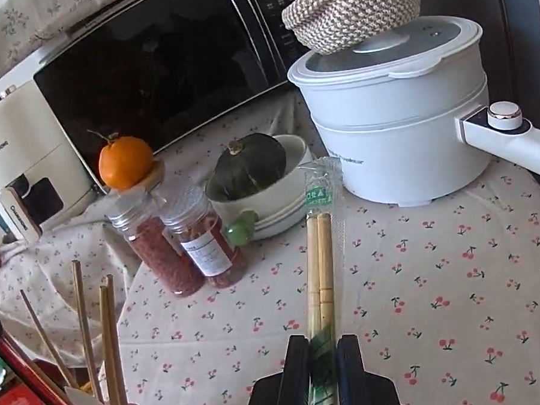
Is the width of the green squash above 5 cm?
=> Yes.
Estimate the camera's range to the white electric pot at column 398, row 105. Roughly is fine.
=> 33 cm.
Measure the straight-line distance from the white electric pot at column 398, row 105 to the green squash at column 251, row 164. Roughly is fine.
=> 20 cm.
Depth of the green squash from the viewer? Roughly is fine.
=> 44 cm.
